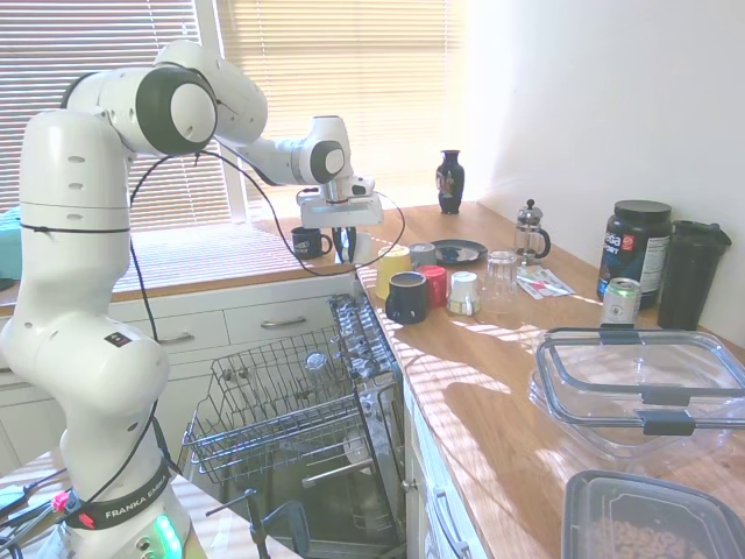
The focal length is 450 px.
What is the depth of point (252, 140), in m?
0.755
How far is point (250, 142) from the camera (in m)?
0.761
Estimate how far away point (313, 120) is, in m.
0.961
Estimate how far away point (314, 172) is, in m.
0.911
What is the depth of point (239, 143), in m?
0.758
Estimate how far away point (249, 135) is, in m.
0.738
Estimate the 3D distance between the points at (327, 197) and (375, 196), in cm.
10.9
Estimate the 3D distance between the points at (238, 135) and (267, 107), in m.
0.069
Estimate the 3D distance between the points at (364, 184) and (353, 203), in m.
0.055
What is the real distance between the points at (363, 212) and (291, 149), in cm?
22.6
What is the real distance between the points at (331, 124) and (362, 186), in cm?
14.9
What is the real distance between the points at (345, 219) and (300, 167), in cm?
20.1
